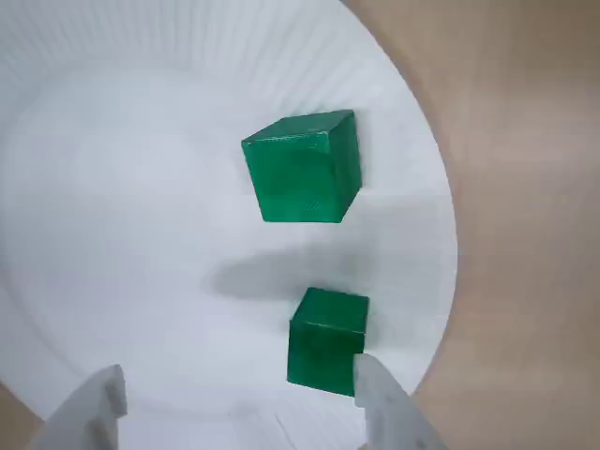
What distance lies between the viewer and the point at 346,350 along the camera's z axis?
101mm

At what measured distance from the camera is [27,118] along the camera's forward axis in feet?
0.381

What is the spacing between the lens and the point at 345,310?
10.7 cm

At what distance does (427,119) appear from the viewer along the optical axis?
0.091 m

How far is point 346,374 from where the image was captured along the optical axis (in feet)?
0.339

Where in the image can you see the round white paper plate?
[113,234]

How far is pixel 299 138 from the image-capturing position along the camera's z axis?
7.5cm

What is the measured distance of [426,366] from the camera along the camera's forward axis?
117 mm

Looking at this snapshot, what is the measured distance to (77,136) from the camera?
0.386 feet

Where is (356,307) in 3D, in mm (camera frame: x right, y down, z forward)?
(28, 21, 108)
